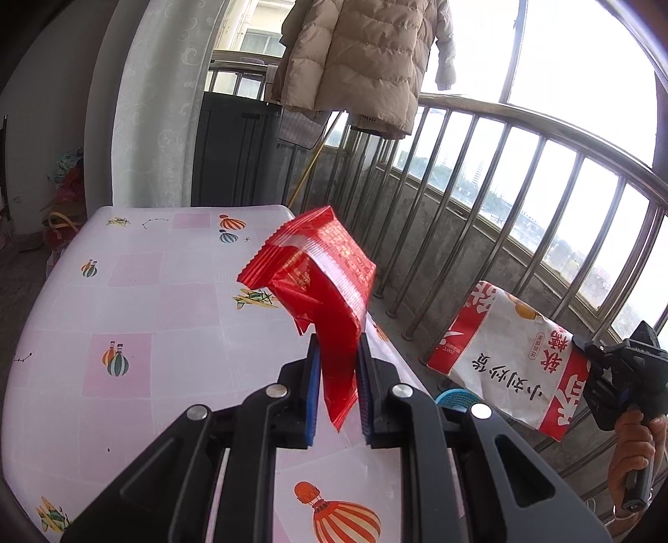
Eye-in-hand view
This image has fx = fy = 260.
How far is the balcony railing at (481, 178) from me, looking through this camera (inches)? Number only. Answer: 31.1
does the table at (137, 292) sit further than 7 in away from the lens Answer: Yes.
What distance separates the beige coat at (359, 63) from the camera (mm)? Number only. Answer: 612
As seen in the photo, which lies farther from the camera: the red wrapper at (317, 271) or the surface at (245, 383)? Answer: surface at (245, 383)
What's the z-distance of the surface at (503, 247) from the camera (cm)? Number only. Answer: 78.2
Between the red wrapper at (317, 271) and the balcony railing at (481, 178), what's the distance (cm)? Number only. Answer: 96.5
